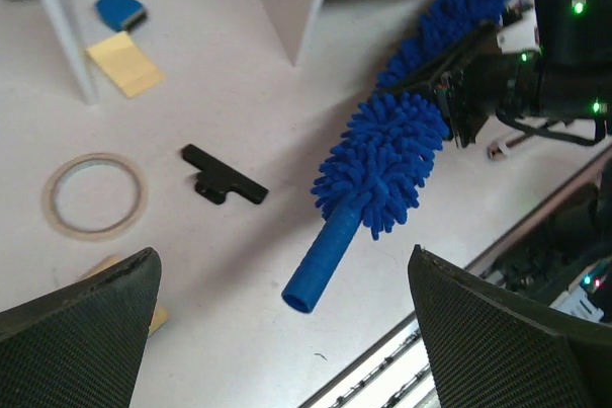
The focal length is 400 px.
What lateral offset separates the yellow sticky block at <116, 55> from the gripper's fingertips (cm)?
Maybe 19 cm left.

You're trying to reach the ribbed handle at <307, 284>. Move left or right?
I'd say right.

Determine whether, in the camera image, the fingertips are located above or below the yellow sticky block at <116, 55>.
The fingertips appear below the yellow sticky block at <116, 55> in the camera image.

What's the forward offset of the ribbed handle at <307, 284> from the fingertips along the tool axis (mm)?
The ribbed handle at <307, 284>: 44 mm.

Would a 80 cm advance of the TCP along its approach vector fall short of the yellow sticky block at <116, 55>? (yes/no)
no

